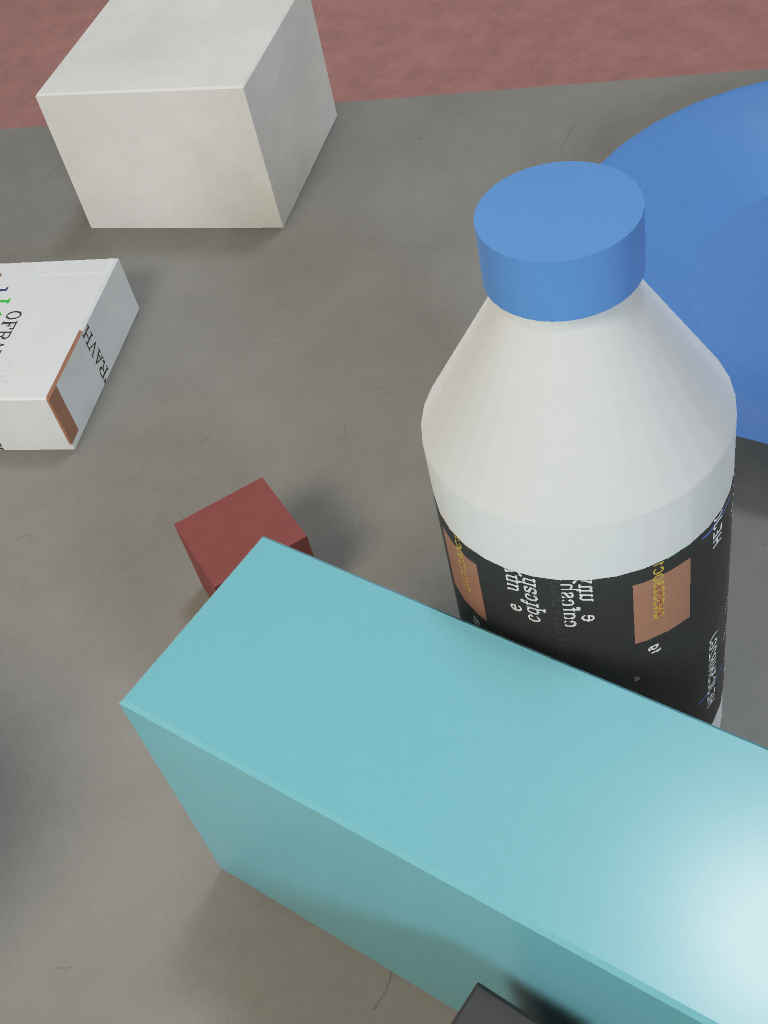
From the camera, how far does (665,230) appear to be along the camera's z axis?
45.0 cm

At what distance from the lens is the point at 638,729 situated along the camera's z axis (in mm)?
232

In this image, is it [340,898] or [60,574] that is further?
[60,574]

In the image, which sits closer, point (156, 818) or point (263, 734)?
point (263, 734)

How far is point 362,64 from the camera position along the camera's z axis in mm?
2276

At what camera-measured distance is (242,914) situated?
1.015 feet

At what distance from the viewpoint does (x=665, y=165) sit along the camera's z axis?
464 mm

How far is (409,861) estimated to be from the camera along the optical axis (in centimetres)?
22.4

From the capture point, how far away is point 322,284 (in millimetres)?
481

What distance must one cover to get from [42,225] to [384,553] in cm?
26.8

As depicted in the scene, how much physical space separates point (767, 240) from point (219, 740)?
0.986 feet

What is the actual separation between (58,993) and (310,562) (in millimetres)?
131

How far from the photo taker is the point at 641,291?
0.735 ft

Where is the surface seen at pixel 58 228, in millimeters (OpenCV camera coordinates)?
(-146, -127, 544)

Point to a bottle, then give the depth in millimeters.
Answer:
[586,446], 223 millimeters

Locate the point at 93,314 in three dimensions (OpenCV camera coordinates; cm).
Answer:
(-10.9, -7.4, 45.3)

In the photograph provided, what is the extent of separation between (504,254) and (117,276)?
0.296 meters
